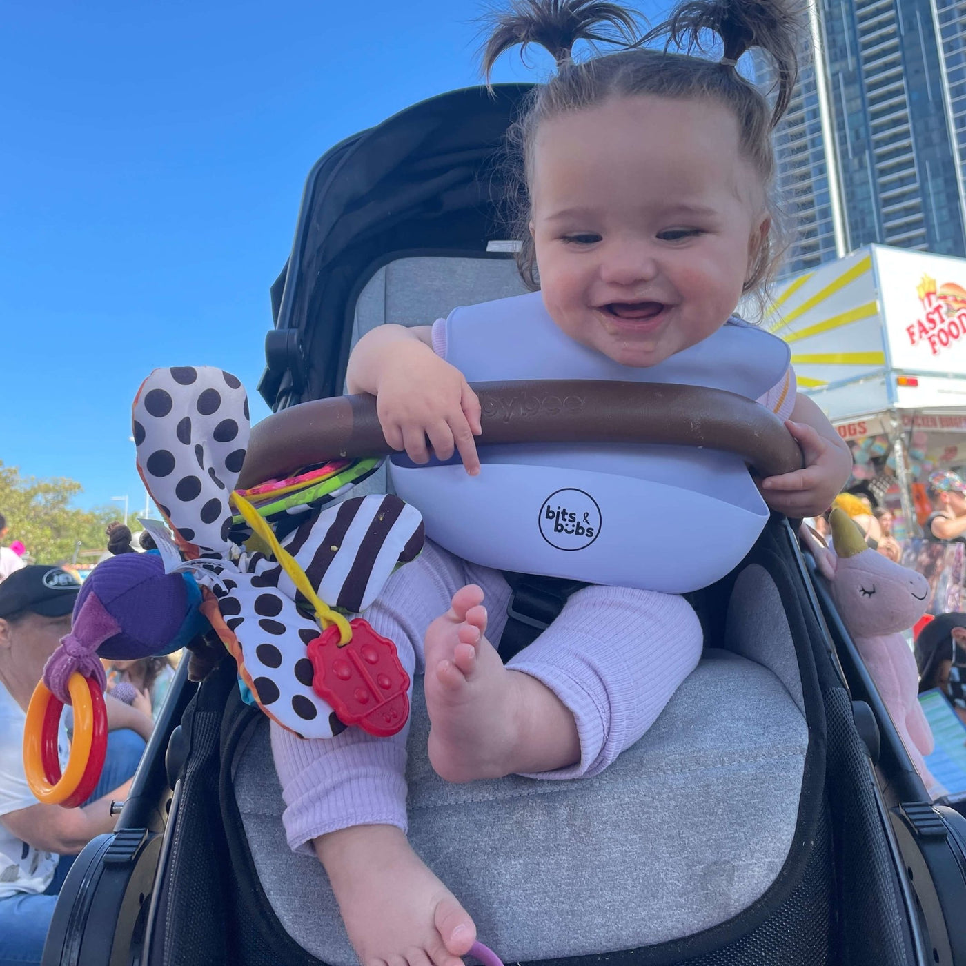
- the unicorn plush toy at 881,627/the polka dot fabric toy at 246,581 closer to camera: polka dot fabric toy
- the point at 369,726/the point at 646,521 closer to camera: point at 369,726
- the hanging stroller toy at 233,584/the point at 688,559 closer to camera: hanging stroller toy at 233,584
